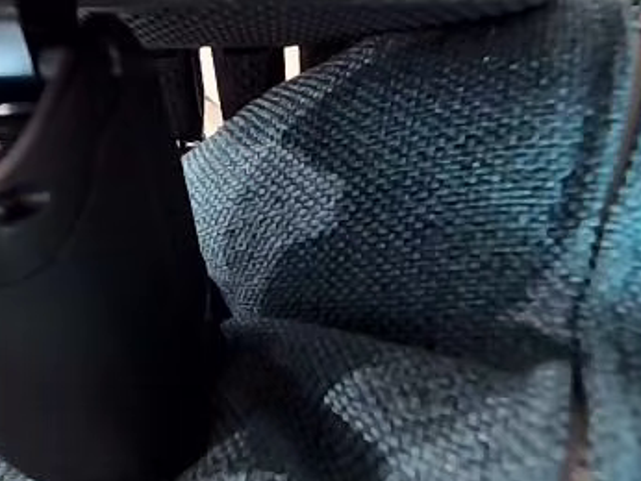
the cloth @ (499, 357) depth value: 7.2 cm.
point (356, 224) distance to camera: 7.5 cm.
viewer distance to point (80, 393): 6.2 cm.
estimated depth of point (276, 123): 8.3 cm.
